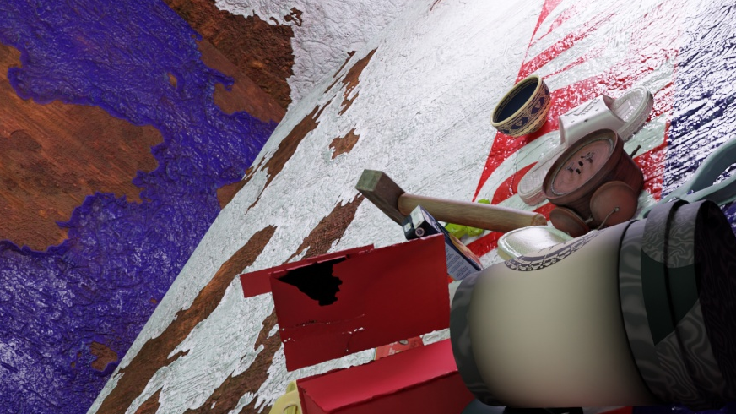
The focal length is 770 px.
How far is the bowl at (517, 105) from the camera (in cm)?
131.1
